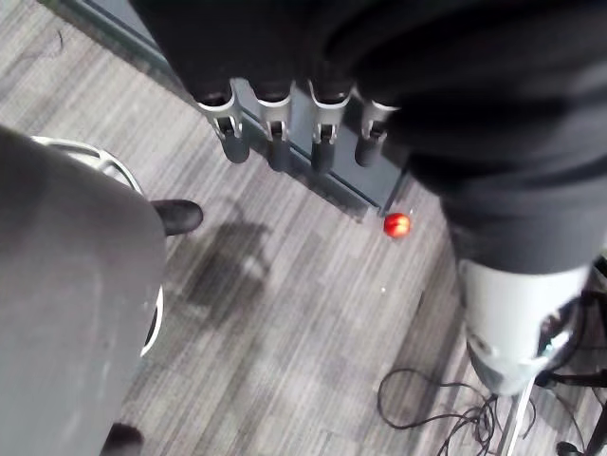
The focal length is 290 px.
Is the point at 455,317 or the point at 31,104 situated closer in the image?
the point at 31,104

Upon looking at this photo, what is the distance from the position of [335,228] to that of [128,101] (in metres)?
0.474

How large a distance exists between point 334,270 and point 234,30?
2.044ft

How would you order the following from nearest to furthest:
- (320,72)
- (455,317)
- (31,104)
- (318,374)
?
(320,72) → (31,104) → (318,374) → (455,317)

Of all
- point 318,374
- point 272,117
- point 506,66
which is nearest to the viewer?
point 506,66

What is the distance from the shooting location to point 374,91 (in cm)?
6.8

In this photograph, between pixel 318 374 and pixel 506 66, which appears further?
pixel 318 374

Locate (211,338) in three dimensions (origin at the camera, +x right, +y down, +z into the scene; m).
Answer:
(-0.200, 0.200, 0.573)

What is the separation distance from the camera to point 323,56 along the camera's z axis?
0.068m

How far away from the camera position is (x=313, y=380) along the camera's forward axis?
2.100 feet

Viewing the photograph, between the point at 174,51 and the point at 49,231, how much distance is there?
134 millimetres

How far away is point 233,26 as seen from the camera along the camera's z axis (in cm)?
6.5

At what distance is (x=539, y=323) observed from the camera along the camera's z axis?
128 mm

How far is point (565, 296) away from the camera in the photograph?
0.115 m

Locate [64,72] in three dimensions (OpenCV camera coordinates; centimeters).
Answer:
(-42.9, -28.4, 49.6)

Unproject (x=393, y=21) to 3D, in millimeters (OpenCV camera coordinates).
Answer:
(15, -40, 54)

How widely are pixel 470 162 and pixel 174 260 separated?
0.571m

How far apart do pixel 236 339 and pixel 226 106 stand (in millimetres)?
556

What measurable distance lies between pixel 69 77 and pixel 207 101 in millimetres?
593

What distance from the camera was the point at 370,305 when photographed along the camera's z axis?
700mm

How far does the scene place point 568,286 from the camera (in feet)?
0.358

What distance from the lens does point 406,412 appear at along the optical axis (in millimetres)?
719

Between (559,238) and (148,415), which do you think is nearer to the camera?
(559,238)
